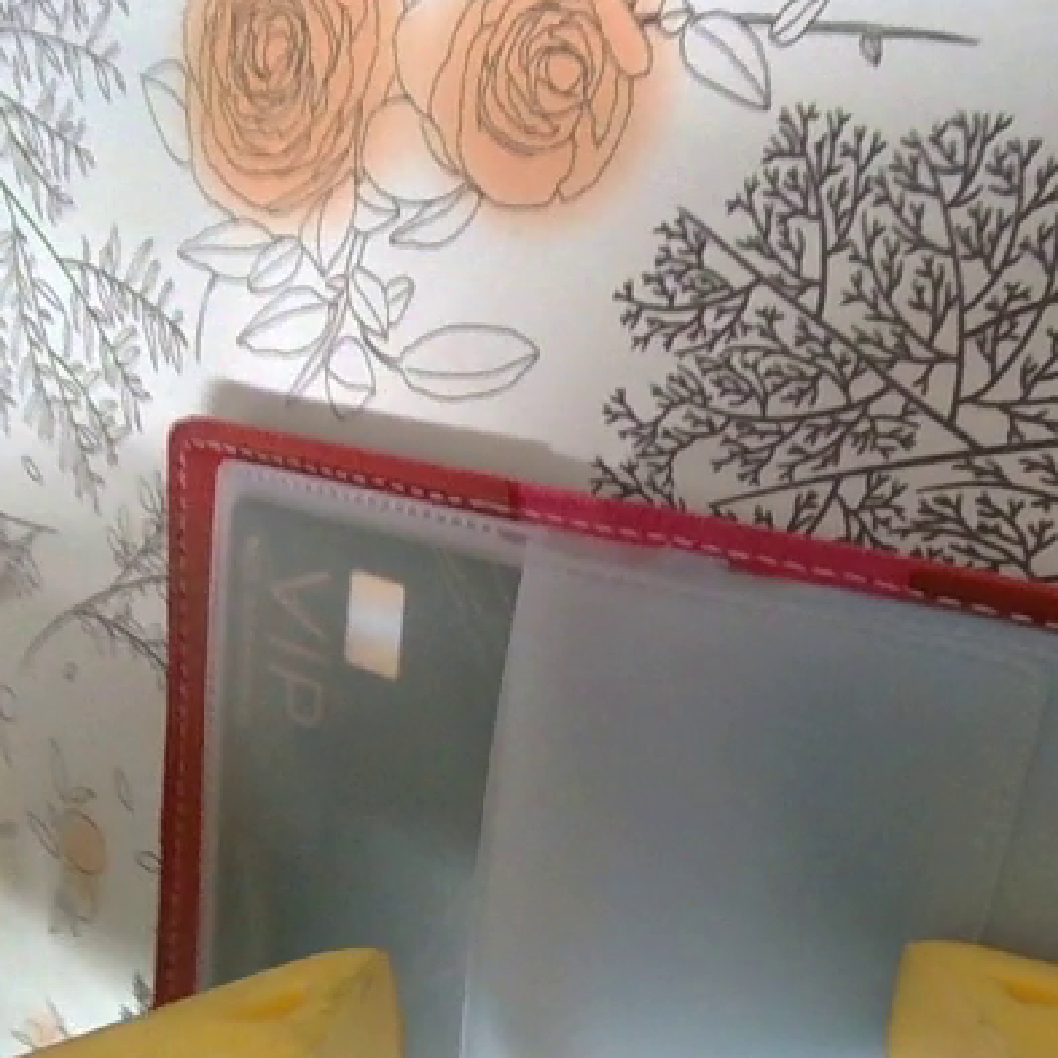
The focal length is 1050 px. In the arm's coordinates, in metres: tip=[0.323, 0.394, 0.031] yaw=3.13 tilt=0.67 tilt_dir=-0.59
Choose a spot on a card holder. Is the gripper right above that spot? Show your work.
Card holder: pixel (643, 796)
Where the gripper would land: (706, 954)
Gap right in the image ≈ -0.006 m
Gap up in the image ≈ 0.015 m
Image right, in the arm's axes = (cos(yaw), sin(yaw)) = (cos(3.13), sin(3.13)) = (-1.000, 0.012)
Image up, in the arm's axes = (-sin(yaw), cos(yaw)) = (-0.012, -1.000)
Move = gap right × image right + gap up × image up = -0.006 × (-1.000, 0.012) + 0.015 × (-0.012, -1.000) = (0.006, -0.015) m
Goal = tip + move = (0.323, 0.394) + (0.006, -0.015) = (0.329, 0.379) m
Length of the move = √(0.006² + (-0.015)²) = 0.016 m
Lined up (within 0.02 m)? 0.016 < 0.02, so yes
